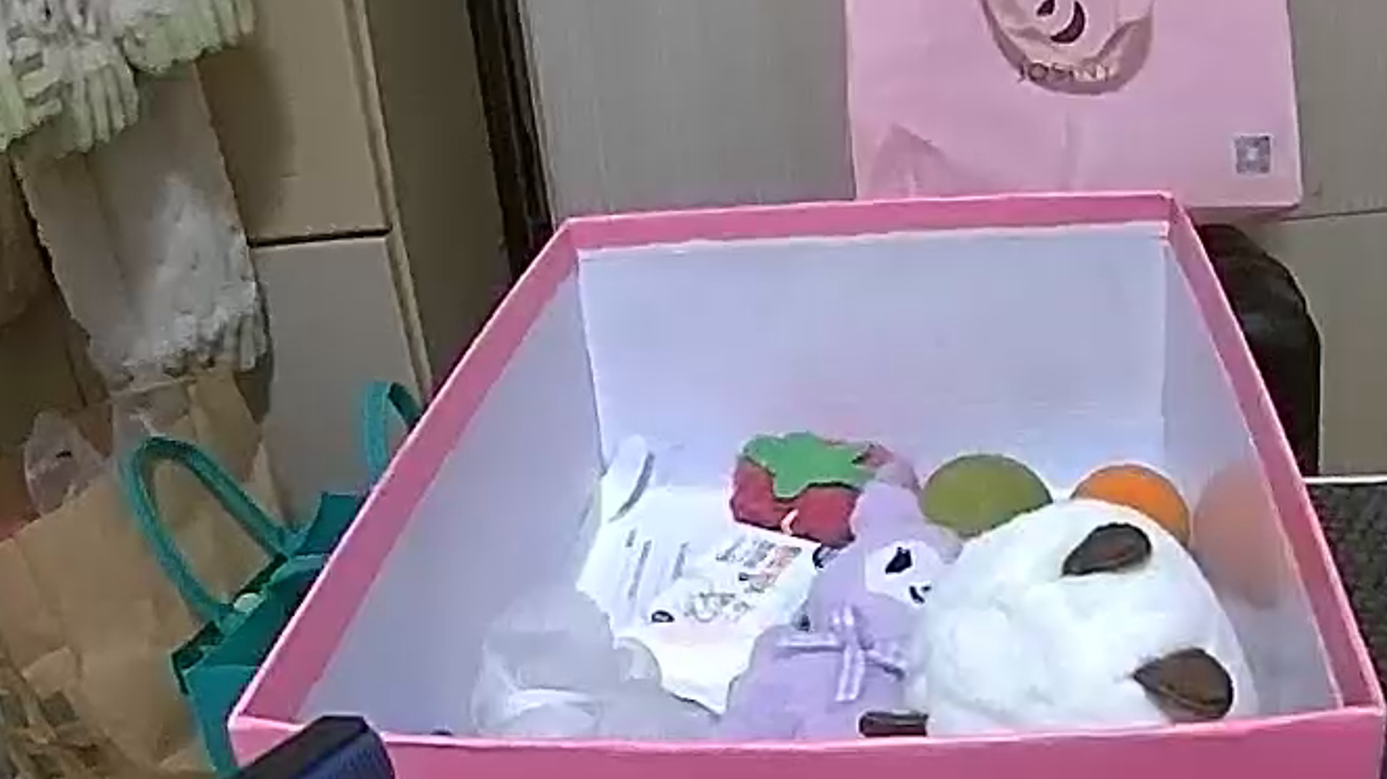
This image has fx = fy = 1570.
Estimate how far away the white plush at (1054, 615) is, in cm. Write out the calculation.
True size ≈ 6.2 cm
Opposite edges: (920, 621), (1223, 608)
Size in pixels = sqrt((1223 - 920)^2 + (621 - 608)^2) = 303 px
Depth = focal length * true size / size in pixels = 1570 * 6.2 / 303 = 32.1 cm
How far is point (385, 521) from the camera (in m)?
0.335
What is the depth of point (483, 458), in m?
0.406
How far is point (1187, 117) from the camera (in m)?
1.052
